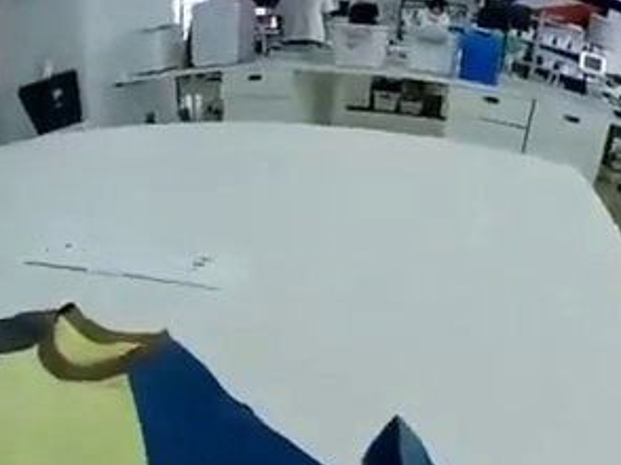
The depth of point column 324, row 273 is 41.8 centimeters.
The depth of point column 522, row 115 is 188.6 centimeters.
The depth of point column 607, row 94 is 402.8 centimeters.
The depth of point column 412, row 197 is 58.4 centimeters.
The depth of point column 172, row 206 is 58.0 centimeters.
The depth of point column 455, row 370 is 29.9 centimeters.
Taking depth into account, point column 412, row 197 and point column 1, row 351 are 51.2 centimeters apart.
The camera sees point column 1, row 351 at a depth of 32.6 centimeters.
